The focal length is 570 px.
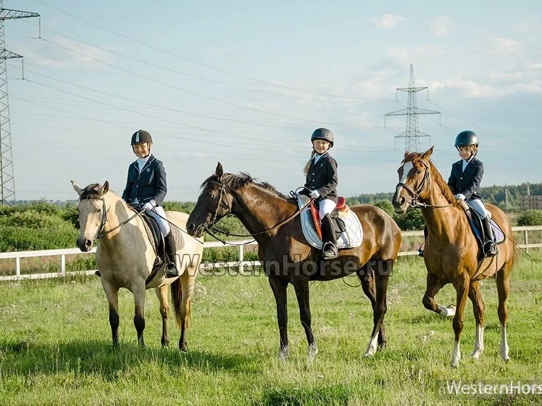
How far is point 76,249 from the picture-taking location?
53.7 feet

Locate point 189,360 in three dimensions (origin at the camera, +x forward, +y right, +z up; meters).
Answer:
(7.26, -1.02, -1.99)

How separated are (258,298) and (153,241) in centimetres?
563

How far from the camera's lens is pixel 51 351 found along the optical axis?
8083 millimetres

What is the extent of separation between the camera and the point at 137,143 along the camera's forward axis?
889 cm

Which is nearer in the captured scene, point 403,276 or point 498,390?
point 498,390

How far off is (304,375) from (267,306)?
6584 millimetres

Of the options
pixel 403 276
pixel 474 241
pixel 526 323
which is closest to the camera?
pixel 474 241

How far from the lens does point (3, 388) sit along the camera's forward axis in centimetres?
648

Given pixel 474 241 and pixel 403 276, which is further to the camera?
pixel 403 276

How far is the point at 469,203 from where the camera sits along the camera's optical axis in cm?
838

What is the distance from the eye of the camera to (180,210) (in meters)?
30.5

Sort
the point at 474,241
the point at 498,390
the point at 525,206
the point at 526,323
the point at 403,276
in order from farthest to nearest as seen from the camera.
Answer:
the point at 525,206
the point at 403,276
the point at 526,323
the point at 474,241
the point at 498,390

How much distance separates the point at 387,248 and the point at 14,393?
18.2 feet

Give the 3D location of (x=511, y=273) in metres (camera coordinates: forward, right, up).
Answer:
(16.71, 7.04, -2.08)

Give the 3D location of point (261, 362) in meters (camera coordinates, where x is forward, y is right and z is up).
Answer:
(7.32, -0.12, -2.03)

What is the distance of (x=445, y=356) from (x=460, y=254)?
137cm

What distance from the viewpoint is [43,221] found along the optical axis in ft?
86.6

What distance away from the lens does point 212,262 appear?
19.1 m

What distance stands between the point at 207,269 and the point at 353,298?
5905 millimetres

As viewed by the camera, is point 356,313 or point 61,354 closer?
point 61,354

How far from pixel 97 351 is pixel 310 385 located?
336cm

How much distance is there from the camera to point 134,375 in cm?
668
